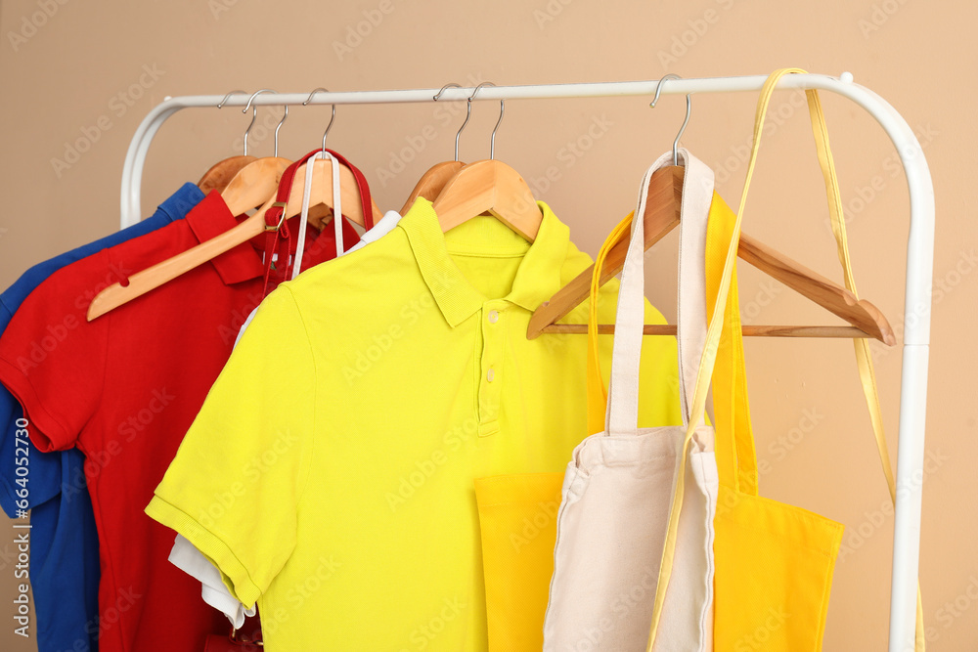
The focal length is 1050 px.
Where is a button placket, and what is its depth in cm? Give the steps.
Position in the image: (491, 367)
Endpoints: (487, 435), (494, 302)
Apparent size = √((494 - 487)² + (435 - 302)²) = 133 px
Actual size ≈ 15.0 cm
Depth = focal length · actual size / apparent size = 1050 · 15.0 / 133 = 118.4 cm
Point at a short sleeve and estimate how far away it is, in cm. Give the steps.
Position in the image: (248, 453)
Endpoints: (225, 582), (287, 285)
Apparent size = √((287 - 225)² + (582 - 285)²) = 303 px
Actual size ≈ 30.9 cm
Depth = focal length · actual size / apparent size = 1050 · 30.9 / 303 = 107.1 cm
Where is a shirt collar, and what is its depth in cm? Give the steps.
Position in the image: (455, 282)
Endpoints: (416, 258), (558, 270)
Apparent size = √((558 - 416)² + (270 - 258)²) = 143 px
Actual size ≈ 16.0 cm
Depth = focal length · actual size / apparent size = 1050 · 16.0 / 143 = 117.5 cm
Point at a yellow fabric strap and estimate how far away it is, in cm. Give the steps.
Position in the image: (594, 352)
Endpoints: (590, 432), (629, 213)
Apparent size = √((629 - 590)² + (432 - 213)²) = 222 px
Actual size ≈ 22.7 cm
Depth = focal length · actual size / apparent size = 1050 · 22.7 / 222 = 107.4 cm
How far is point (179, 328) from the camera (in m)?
1.300
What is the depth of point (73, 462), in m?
1.225
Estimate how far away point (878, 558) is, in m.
1.341
